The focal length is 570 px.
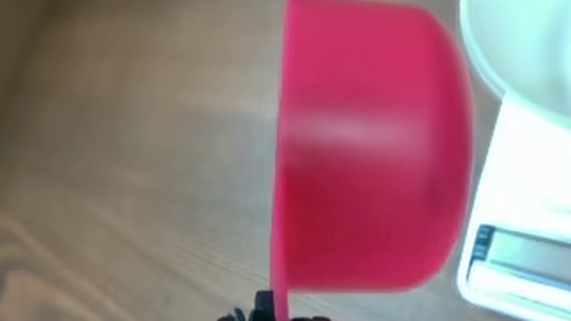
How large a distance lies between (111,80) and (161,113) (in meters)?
0.111

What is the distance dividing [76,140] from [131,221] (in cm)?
15.7

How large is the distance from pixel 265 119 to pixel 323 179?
1.200ft

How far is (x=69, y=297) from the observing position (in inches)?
21.74

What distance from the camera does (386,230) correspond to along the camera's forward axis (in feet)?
0.389

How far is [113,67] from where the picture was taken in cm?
64.1

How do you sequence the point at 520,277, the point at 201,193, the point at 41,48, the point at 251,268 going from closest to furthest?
the point at 520,277, the point at 251,268, the point at 201,193, the point at 41,48

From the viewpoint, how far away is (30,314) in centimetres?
57.9

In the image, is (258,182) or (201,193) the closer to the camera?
(258,182)

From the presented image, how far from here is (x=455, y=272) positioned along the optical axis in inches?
13.57

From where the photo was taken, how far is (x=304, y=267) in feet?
0.394

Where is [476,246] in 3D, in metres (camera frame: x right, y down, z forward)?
(0.107, 0.048, 0.323)

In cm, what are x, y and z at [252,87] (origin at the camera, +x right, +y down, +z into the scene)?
(-2.9, -6.4, 49.8)

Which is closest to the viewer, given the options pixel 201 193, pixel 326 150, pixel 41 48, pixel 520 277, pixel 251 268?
pixel 326 150

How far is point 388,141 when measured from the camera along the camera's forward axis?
0.116m

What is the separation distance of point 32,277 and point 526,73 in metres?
0.521

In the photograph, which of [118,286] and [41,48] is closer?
[118,286]

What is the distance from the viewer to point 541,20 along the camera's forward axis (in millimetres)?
312

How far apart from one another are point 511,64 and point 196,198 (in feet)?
0.957

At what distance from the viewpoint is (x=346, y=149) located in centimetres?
11.5

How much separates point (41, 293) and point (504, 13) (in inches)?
19.91

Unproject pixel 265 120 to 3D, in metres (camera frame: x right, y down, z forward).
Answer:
(-0.017, -0.033, 0.477)

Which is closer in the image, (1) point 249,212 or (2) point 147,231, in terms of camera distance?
(1) point 249,212
